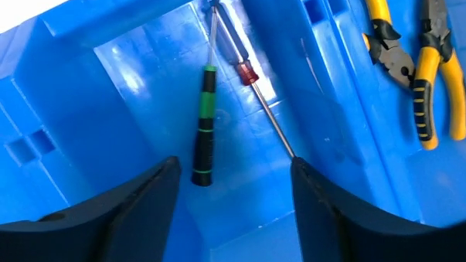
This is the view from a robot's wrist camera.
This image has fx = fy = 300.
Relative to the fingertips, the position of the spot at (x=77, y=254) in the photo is lower.
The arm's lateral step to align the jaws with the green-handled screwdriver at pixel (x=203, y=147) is 0.029 m left.
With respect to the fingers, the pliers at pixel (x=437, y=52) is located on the right.
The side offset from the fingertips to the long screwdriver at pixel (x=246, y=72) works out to 0.005 m right.
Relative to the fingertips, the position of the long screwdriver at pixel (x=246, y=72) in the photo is higher.
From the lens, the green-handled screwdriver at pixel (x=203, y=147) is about 0.244 m away.
